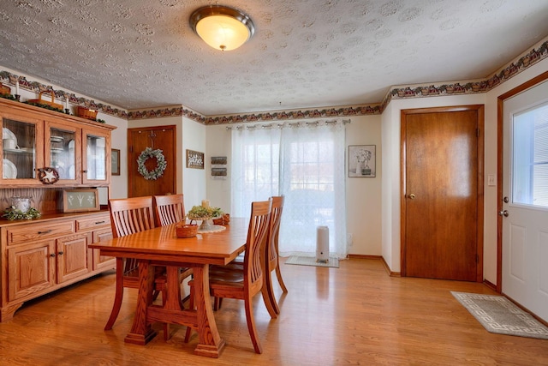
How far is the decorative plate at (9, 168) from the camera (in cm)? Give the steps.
Opposite edges: (7, 158), (7, 178)
True span ≈ 18.4 cm
Span in the image = 178 - 158 = 20 px
Focal length ≈ 260 px
Depth = focal length × true span / span in the image = 260 × 18.4 / 20 = 239.2 cm
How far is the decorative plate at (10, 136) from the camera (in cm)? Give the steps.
Opposite edges: (3, 127), (16, 146)
True span ≈ 21.2 cm
Span in the image = √((16 - 3)² + (146 - 127)²) = 23 px
Depth = focal length × true span / span in the image = 260 × 21.2 / 23 = 239.7 cm
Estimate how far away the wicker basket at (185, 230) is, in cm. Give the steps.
Opposite edges: (175, 230), (197, 230)
True span ≈ 16.8 cm
Span in the image = 197 - 175 = 22 px
Depth = focal length × true span / span in the image = 260 × 16.8 / 22 = 198.5 cm
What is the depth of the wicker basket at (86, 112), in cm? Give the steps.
Opposite edges: (75, 110), (97, 116)
True span ≈ 26.7 cm
Span in the image = √((97 - 75)² + (116 - 110)²) = 23 px
Depth = focal length × true span / span in the image = 260 × 26.7 / 23 = 301.8 cm
